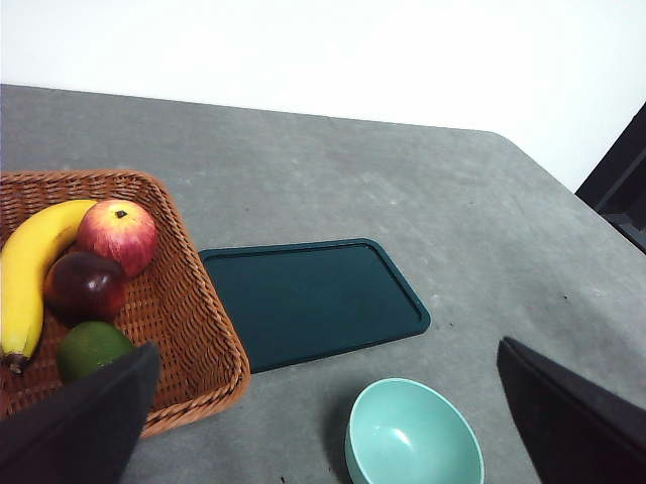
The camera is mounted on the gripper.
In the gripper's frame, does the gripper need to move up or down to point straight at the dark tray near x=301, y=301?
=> down
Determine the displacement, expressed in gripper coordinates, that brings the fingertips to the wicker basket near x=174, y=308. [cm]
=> left: 14.8, down: 13.8, forward: 27.8
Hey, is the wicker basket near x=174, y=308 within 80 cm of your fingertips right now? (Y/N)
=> Y
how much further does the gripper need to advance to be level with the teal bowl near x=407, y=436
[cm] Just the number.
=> 23.5
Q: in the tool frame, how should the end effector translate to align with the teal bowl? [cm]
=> right: 7.1, down: 25.0
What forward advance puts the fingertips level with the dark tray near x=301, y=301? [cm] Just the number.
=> 36.4
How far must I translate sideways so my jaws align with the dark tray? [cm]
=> left: 3.5
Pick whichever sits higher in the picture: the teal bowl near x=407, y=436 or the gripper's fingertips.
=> the gripper's fingertips
